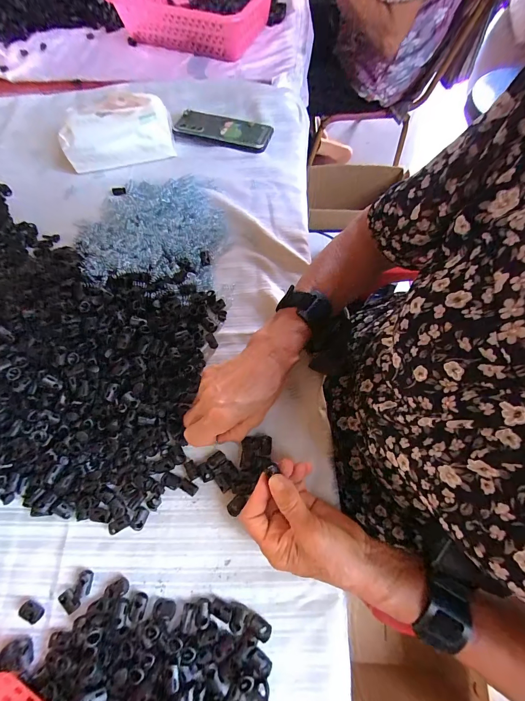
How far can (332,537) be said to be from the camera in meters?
0.25

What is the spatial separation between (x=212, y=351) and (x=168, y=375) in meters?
0.06

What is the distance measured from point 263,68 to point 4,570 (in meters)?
0.88

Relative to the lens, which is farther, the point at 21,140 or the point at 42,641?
the point at 21,140

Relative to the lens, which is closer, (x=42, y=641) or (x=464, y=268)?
(x=464, y=268)

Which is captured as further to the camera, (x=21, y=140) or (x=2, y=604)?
(x=21, y=140)

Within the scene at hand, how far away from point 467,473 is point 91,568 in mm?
349

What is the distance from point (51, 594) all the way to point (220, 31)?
0.85m

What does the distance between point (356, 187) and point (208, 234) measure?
29.29 inches

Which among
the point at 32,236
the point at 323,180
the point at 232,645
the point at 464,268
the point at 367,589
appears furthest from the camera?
the point at 323,180

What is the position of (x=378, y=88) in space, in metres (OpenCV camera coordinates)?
(0.314, -0.710, 0.816)

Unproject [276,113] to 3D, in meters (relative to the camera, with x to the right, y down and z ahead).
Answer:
(0.025, -0.413, 0.523)

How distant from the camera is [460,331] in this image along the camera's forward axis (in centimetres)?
19.1

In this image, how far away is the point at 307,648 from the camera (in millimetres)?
269

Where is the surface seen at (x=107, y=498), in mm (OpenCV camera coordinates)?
(-164, 156, 317)

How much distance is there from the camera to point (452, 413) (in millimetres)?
199

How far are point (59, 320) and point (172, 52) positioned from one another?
64.1 cm

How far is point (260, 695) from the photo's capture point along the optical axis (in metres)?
0.26

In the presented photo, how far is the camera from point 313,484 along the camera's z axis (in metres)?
0.32

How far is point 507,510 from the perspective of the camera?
16.7 cm

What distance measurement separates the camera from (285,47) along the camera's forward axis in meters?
0.63

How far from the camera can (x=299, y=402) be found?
34.4 centimetres

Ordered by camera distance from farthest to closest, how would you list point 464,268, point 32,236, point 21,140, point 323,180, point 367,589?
1. point 323,180
2. point 21,140
3. point 32,236
4. point 367,589
5. point 464,268
